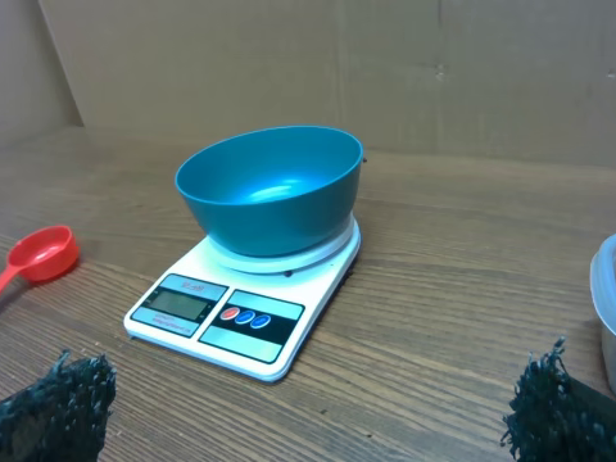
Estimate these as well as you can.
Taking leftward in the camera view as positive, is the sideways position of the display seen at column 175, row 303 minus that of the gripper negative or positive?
positive
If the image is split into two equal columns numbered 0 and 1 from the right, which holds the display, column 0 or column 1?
column 1
